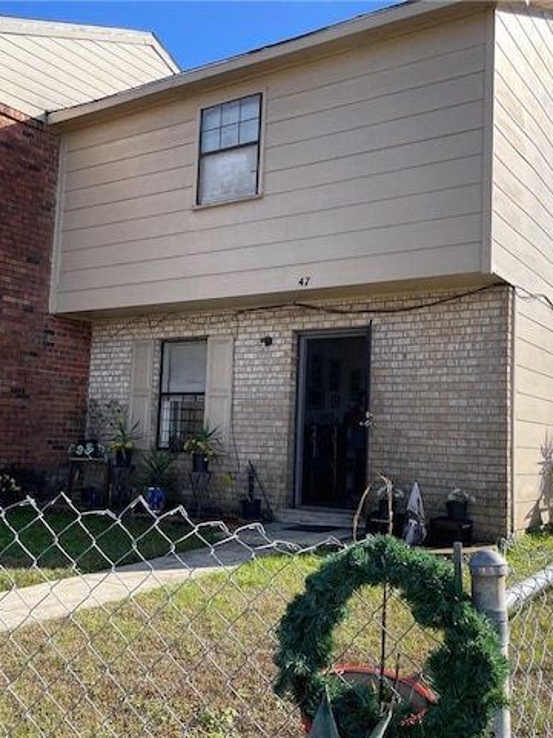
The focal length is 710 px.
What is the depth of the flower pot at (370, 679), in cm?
170.2
